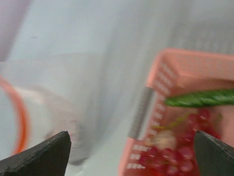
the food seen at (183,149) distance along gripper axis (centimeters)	6.7
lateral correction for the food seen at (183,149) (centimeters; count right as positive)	+7.3
